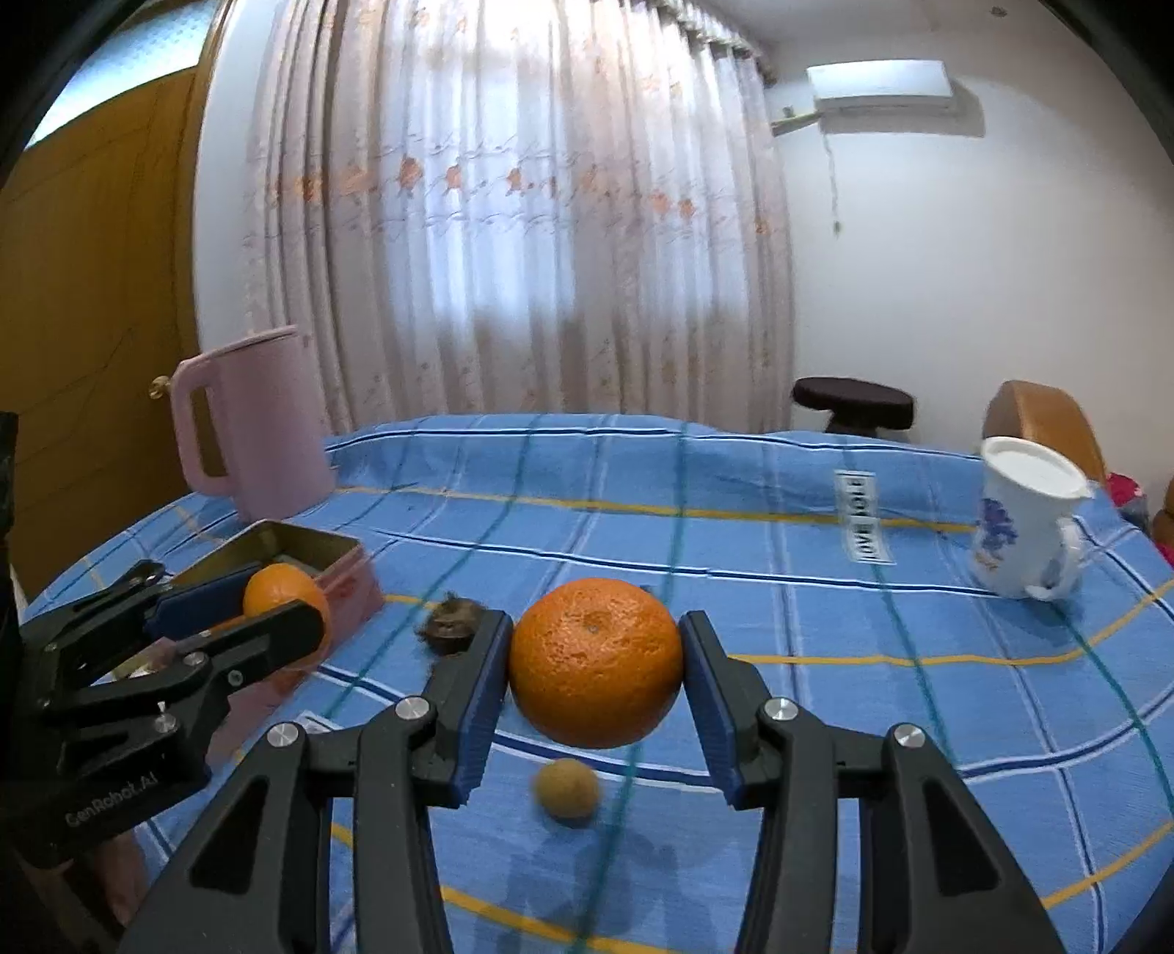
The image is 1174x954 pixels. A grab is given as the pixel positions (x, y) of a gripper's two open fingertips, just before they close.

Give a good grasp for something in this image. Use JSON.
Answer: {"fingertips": [[511, 806], [626, 784]]}

